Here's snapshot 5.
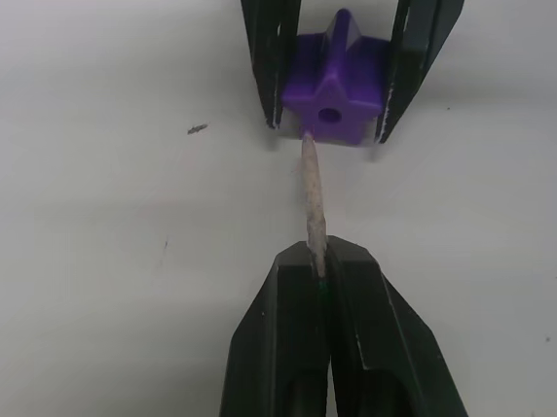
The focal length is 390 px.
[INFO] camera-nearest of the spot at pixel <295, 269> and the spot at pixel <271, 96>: spot at pixel <295, 269>
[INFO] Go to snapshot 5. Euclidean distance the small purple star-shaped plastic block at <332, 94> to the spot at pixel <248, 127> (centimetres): 3.6
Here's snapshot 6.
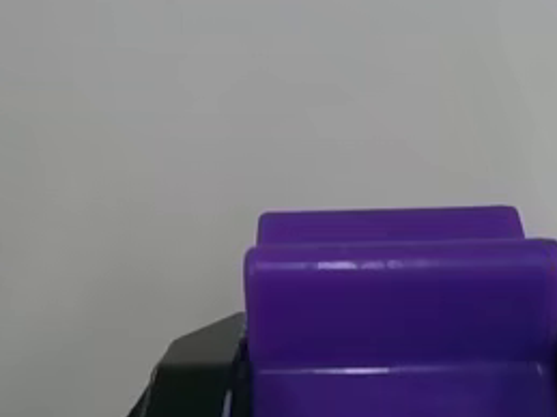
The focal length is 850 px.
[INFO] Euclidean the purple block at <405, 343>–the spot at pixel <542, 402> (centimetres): 1.4
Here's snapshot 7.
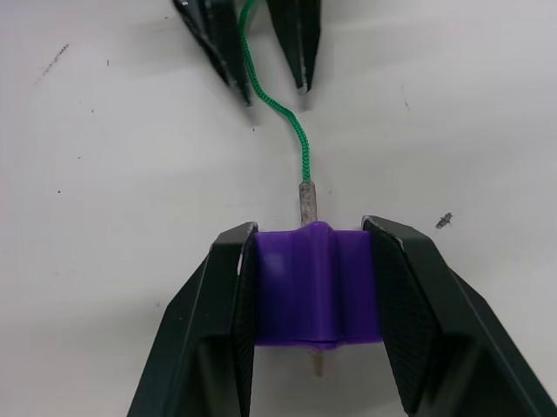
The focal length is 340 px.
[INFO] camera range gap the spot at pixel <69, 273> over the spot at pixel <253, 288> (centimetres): 2.2
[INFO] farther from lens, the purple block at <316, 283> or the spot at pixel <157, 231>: spot at pixel <157, 231>
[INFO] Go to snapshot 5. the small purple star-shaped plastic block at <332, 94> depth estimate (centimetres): 11.2
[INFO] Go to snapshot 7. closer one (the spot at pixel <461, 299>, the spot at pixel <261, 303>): spot at pixel <461, 299>
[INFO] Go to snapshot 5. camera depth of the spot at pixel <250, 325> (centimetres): 6.7
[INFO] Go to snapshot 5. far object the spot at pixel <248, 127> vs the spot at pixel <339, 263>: spot at pixel <248, 127>
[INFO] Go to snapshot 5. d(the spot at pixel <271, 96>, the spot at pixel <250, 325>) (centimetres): 7.4
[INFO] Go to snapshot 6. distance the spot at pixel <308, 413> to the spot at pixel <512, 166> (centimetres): 8.5
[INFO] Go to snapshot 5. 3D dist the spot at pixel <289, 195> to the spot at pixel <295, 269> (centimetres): 5.3
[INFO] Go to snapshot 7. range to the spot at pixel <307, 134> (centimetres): 11.5
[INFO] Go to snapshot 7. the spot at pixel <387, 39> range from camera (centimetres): 12.7
